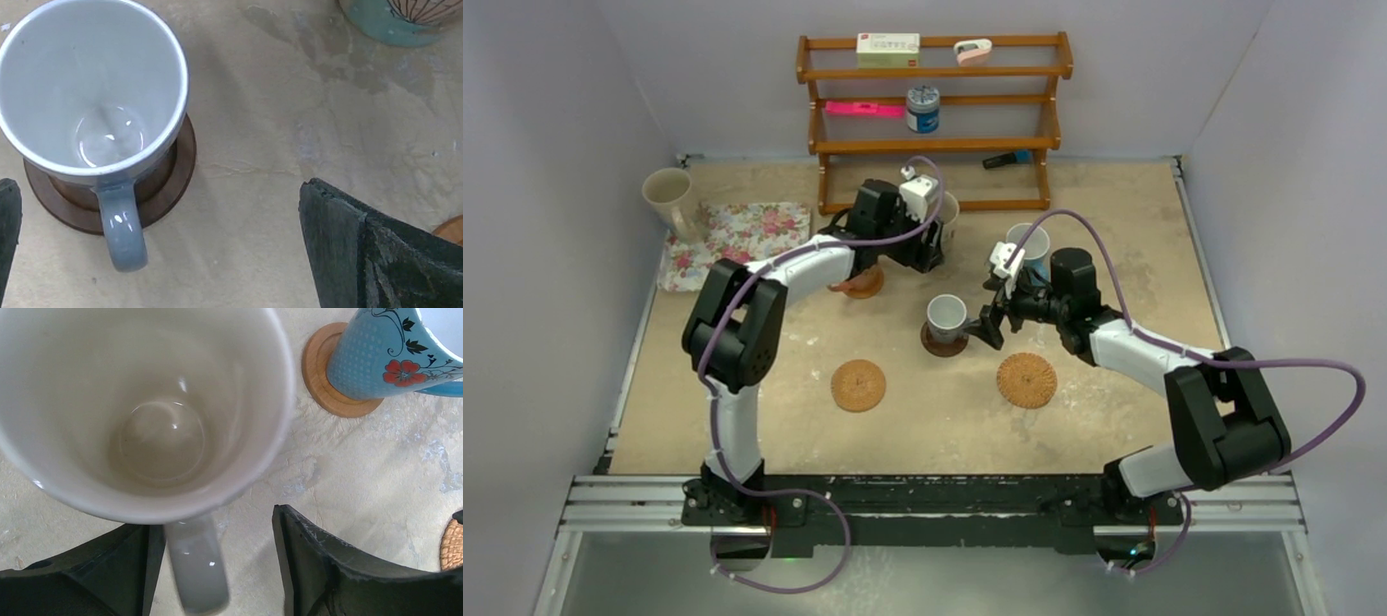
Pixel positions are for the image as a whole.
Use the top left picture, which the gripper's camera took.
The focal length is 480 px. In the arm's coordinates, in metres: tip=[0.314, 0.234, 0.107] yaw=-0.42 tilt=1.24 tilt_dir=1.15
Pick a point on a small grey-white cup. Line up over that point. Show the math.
Small grey-white cup: at (88, 82)
Where the gripper would land: (162, 235)
Gap right in the picture ~ -0.034 m
Gap up in the picture ~ 0.065 m
Picture right, in the arm's axes = (cos(yaw), sin(yaw)) = (cos(-0.42), sin(-0.42)) = (0.913, -0.408)
Picture up, in the arm's axes = (-sin(yaw), cos(yaw)) = (0.408, 0.913)
Move = gap right * picture right + gap up * picture up = -0.034 * (0.913, -0.408) + 0.065 * (0.408, 0.913) = (-0.005, 0.073) m
Target = tip + move = (0.314, 0.234) + (-0.005, 0.073) = (0.309, 0.307) m
Distance to move = sqrt((-0.005)**2 + 0.073**2) = 0.073 m
Lined up before moving (within 0.02 m)? 0.073 >= 0.02, so no
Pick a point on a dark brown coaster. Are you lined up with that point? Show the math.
Dark brown coaster: at (174, 188)
Where the gripper would land: (162, 235)
Gap right in the picture ~ 0.006 m
Gap up in the picture ~ 0.023 m
Picture right, in the arm's axes = (cos(yaw), sin(yaw)) = (cos(-0.42), sin(-0.42)) = (0.913, -0.408)
Picture up, in the arm's axes = (-sin(yaw), cos(yaw)) = (0.408, 0.913)
Move = gap right * picture right + gap up * picture up = 0.006 * (0.913, -0.408) + 0.023 * (0.408, 0.913) = (0.015, 0.019) m
Target = tip + move = (0.314, 0.234) + (0.015, 0.019) = (0.329, 0.253) m
Distance to move = sqrt(0.015**2 + 0.019**2) = 0.024 m
Lined up (within 0.02 m)? 0.024 >= 0.02, so no
